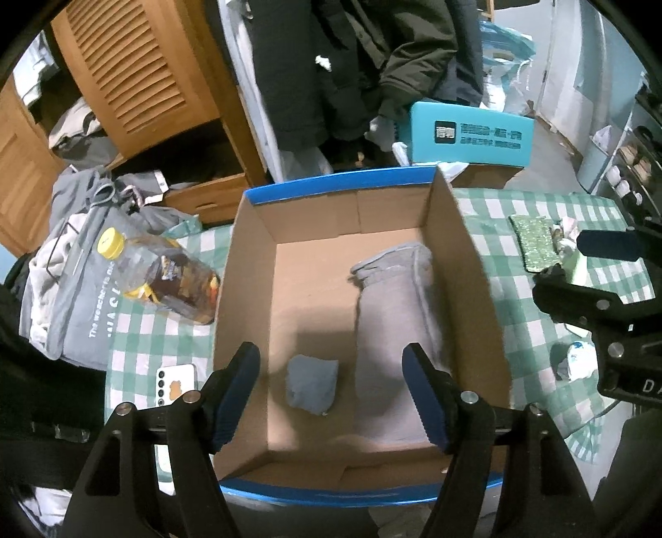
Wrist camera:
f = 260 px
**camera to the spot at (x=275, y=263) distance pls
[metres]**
About 0.351 metres

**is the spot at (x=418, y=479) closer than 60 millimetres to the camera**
No

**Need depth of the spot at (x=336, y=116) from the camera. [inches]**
About 18.6 inches

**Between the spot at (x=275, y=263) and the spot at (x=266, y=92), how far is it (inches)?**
About 14.7 inches

